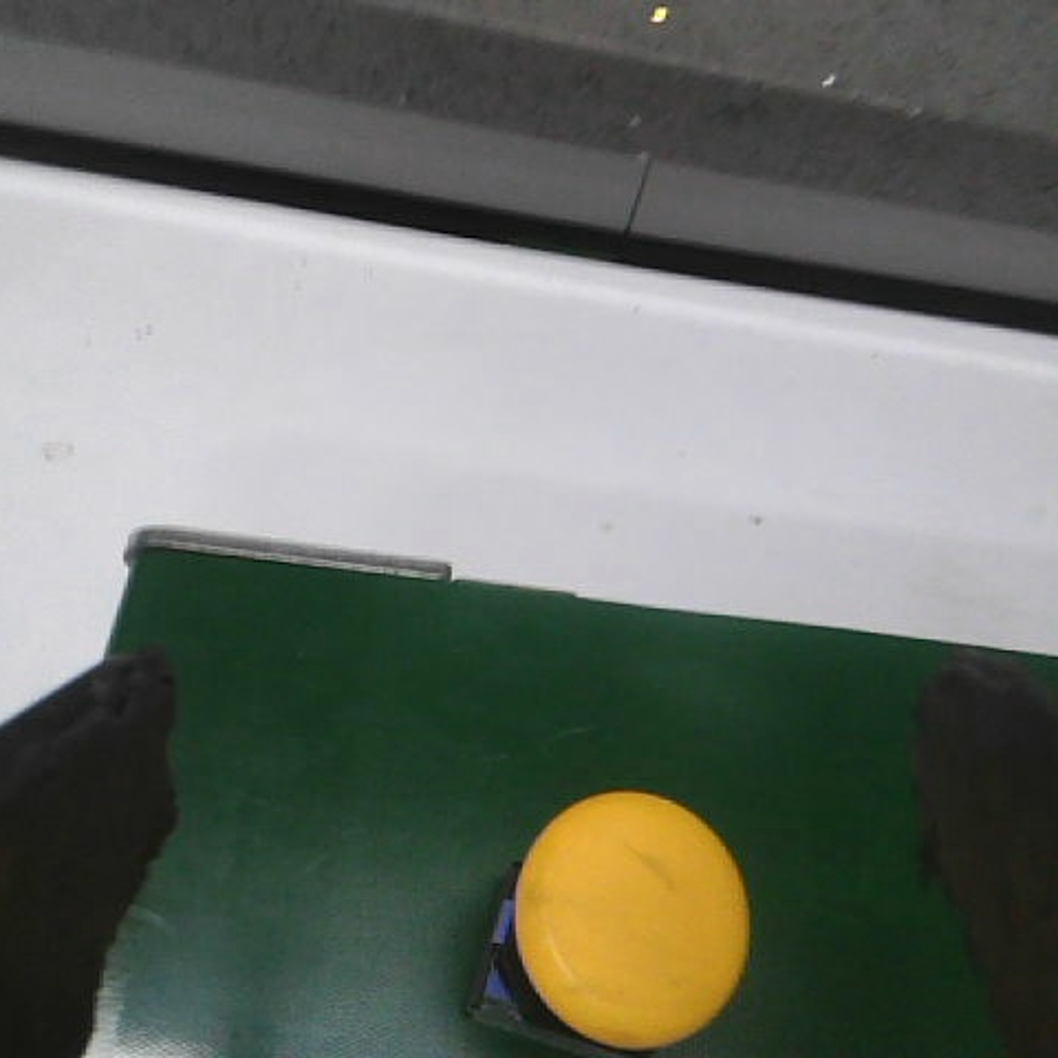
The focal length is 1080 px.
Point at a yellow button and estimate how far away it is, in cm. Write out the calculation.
Location: (629, 898)
Endpoints: (514, 920), (748, 920)
Size in the image = 748 − 514 = 234 px
Actual size ≈ 3.9 cm
Distance = focal length × actual size ÷ size in the image = 1080 × 3.9 ÷ 234 = 18.0 cm
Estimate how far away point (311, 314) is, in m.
0.390
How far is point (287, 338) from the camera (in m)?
0.383
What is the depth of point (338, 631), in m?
0.261
